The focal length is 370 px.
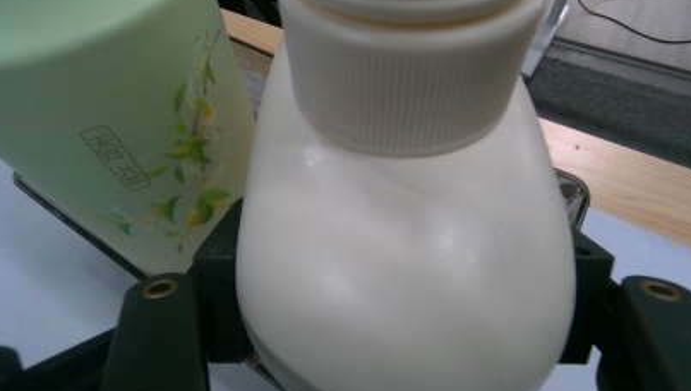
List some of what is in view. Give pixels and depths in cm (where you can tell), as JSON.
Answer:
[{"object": "green bottle", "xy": [115, 98], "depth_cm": 8.9}, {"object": "cream bottle", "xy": [407, 263]}]

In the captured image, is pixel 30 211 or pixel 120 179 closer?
pixel 120 179

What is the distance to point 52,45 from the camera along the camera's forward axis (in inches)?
2.98

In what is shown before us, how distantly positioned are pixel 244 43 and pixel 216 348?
403mm

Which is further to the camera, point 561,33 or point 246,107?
point 561,33

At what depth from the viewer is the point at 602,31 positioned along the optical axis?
1.366 meters

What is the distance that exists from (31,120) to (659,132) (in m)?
1.437

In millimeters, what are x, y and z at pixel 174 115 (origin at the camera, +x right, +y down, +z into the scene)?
(-47, -22, 103)

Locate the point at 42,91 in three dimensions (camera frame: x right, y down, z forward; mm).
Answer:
(-65, -22, 80)

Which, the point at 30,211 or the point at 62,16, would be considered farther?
the point at 30,211

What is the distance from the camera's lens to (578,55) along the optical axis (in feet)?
4.264

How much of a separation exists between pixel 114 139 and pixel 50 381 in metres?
0.059

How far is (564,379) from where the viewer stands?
19.9 centimetres

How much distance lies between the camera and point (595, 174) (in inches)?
11.66

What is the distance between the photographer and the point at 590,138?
12.55 inches

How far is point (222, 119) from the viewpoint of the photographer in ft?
0.390

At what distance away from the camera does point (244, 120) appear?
13.3 cm
